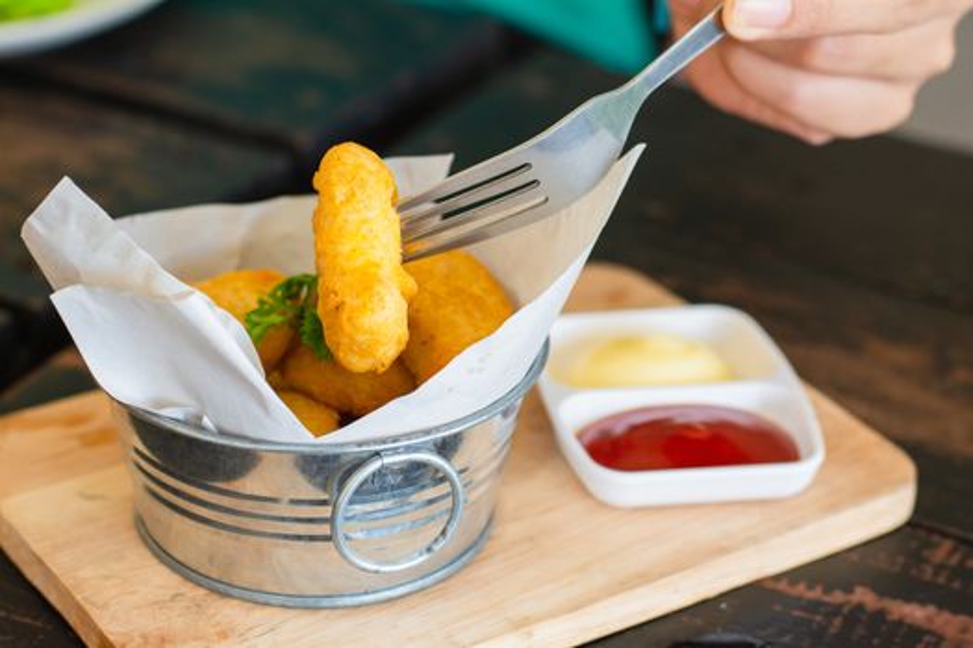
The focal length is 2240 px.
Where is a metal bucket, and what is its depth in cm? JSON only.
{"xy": [319, 504], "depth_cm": 62.6}
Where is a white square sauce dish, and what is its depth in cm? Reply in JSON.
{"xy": [677, 406], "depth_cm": 73.1}
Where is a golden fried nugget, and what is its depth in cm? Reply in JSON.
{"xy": [360, 260], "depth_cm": 61.9}
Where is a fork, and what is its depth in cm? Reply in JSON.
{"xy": [542, 163], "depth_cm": 65.7}
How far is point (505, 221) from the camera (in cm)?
66.4
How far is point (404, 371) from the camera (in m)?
0.659
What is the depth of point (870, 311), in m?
0.838
